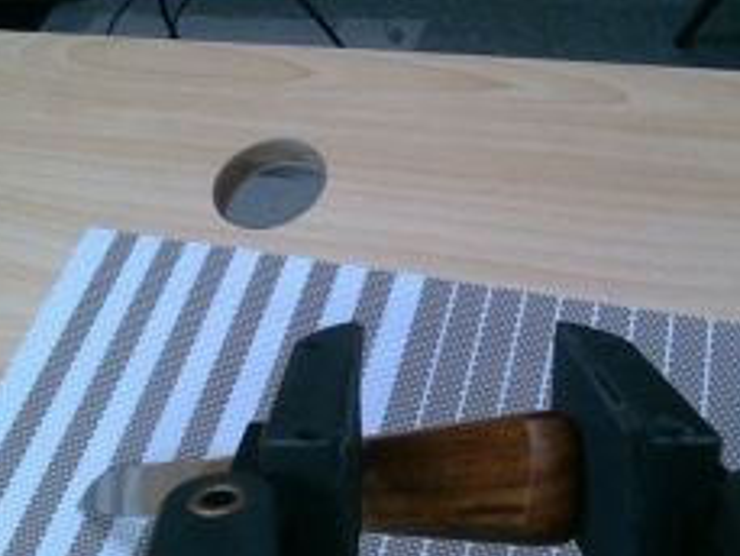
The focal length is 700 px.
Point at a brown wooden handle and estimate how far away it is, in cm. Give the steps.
Pixel: (466, 480)
Edge pixels: (473, 421), (473, 538)
Size in the image = 538 − 421 = 117 px
Physical size ≈ 1.6 cm
Distance from the camera = focal length × physical size / size in the image = 700 × 1.6 / 117 = 9.6 cm
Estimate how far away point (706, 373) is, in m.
0.232
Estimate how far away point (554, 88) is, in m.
0.304
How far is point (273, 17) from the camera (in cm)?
139.6
